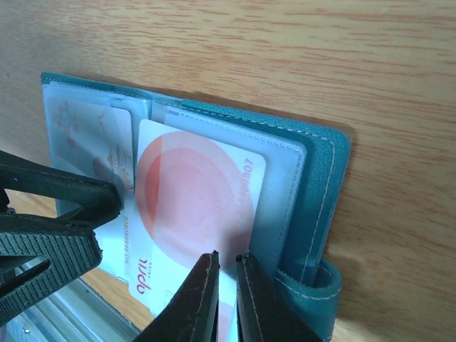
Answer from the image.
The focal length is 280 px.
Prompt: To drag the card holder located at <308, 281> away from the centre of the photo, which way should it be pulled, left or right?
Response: Right.

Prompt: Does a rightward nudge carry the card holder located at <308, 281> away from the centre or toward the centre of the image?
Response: Away from the centre.

